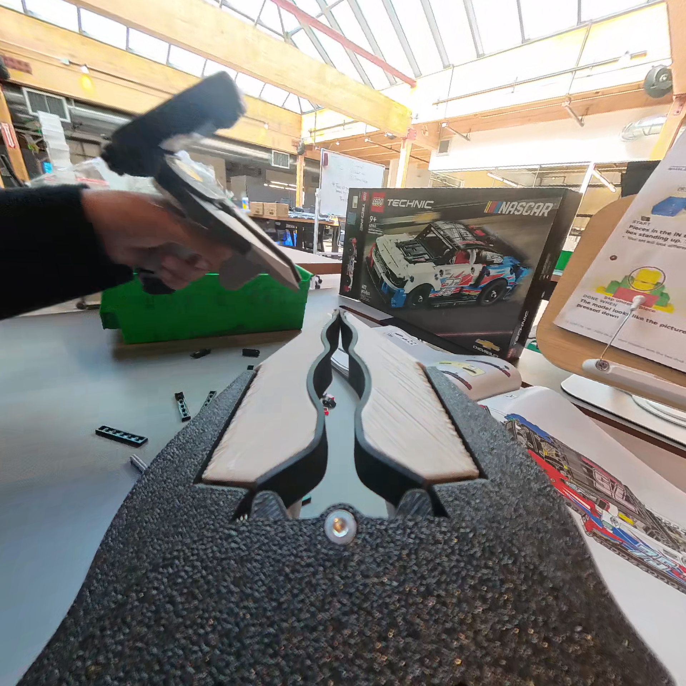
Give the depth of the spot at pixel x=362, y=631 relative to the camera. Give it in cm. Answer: Roughly 4.0 cm
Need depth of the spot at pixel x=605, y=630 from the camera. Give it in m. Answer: Roughly 0.043 m
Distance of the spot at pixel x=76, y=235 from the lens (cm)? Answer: Roughly 23.9 cm
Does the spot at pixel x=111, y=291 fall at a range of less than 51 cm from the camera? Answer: Yes
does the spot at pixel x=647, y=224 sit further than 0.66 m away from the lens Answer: No
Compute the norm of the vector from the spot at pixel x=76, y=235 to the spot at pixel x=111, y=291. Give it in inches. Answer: Roughly 5.8 in
